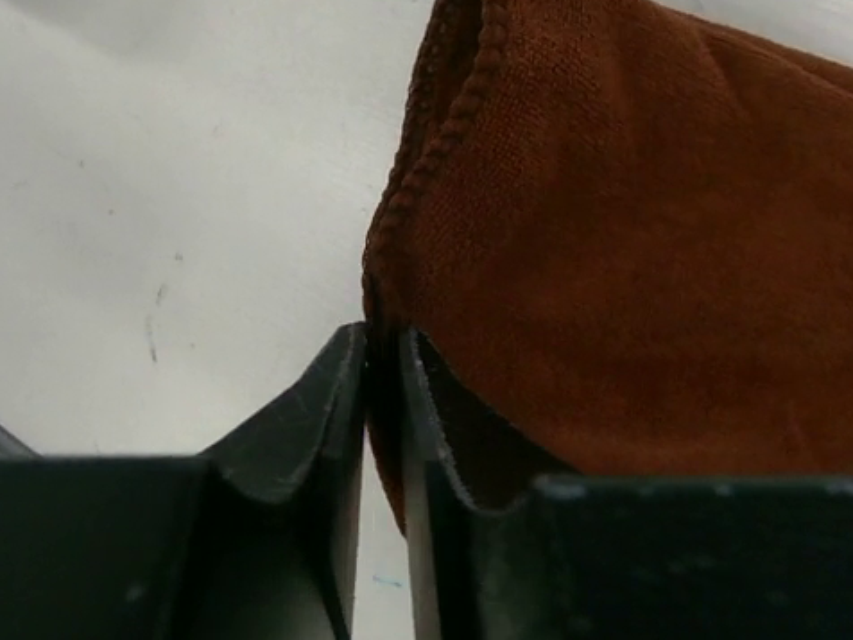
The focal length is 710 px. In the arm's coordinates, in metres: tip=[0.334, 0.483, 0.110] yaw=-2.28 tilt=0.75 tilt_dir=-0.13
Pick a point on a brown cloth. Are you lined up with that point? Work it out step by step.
Brown cloth: pixel (662, 223)
Spot straight below the gripper: (511, 244)
Error right in the picture ≈ 0.047 m
Error up in the picture ≈ 0.018 m
Picture right, in the arm's axes = (cos(yaw), sin(yaw)) = (cos(-2.28), sin(-2.28)) = (-0.651, -0.759)
Picture up, in the arm's axes = (-sin(yaw), cos(yaw)) = (0.759, -0.651)
Move = error right × picture right + error up × picture up = 0.047 × (-0.651, -0.759) + 0.018 × (0.759, -0.651) = (-0.017, -0.047) m
Goal = tip + move = (0.334, 0.483) + (-0.017, -0.047) = (0.317, 0.436) m
Distance to move = √((-0.017)² + (-0.047)²) = 0.050 m
Lined up (within 0.02 m)? 0.050 ≥ 0.02, so no
